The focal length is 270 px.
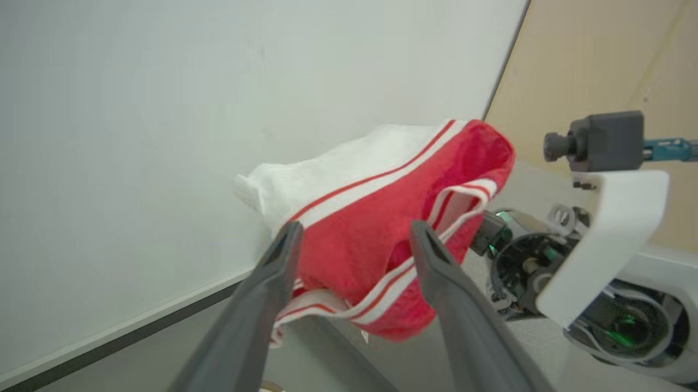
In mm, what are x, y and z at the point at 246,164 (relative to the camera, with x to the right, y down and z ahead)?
(-224, -95, 578)

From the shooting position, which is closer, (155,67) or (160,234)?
(155,67)

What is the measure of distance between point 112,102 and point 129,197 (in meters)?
0.15

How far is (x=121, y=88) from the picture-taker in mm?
372

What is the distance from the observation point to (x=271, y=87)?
54.5cm

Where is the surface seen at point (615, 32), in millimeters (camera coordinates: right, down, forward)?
(1082, -715, 1005)

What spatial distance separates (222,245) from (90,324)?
0.891 feet

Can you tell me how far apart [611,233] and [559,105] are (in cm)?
147.4

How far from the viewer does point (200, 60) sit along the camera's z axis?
0.43 meters

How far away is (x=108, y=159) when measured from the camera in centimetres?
39.5

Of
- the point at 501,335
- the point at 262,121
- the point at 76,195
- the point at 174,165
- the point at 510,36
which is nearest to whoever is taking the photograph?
the point at 501,335

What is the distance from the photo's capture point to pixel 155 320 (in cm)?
56.7

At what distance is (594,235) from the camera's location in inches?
4.78

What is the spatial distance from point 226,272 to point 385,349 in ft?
1.42

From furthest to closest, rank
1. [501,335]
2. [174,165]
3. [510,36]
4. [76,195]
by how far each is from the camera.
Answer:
[510,36] > [174,165] > [76,195] > [501,335]

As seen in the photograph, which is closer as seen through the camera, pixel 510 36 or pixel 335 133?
pixel 335 133

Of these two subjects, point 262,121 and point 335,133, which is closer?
point 262,121

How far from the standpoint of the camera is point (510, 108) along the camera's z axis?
1.35 m

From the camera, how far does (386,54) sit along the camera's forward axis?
0.74 m

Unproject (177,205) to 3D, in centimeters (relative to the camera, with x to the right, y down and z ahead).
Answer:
(-32.9, -0.4, 50.4)

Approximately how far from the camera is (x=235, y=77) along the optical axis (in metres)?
0.48

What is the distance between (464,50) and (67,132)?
123.3 cm

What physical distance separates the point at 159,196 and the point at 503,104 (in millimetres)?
1539
